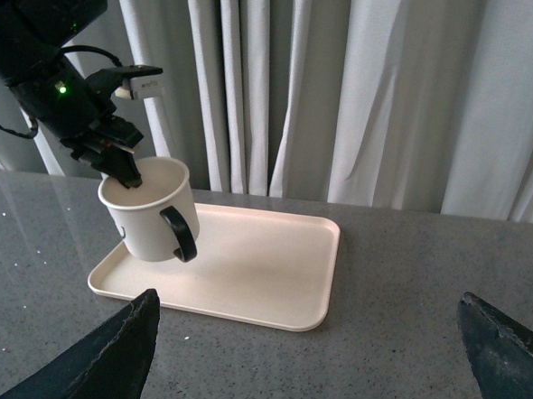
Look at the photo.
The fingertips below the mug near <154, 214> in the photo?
Yes.
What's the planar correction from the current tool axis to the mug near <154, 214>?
To center the mug near <154, 214> on the tool axis, the gripper moves 13.6 centimeters to the left and 10.7 centimeters down.
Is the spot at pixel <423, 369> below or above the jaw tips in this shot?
In the shot, the spot at pixel <423, 369> is below the jaw tips.
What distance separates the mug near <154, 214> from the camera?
The range from the camera to the mug near <154, 214> is 36.4 centimeters.
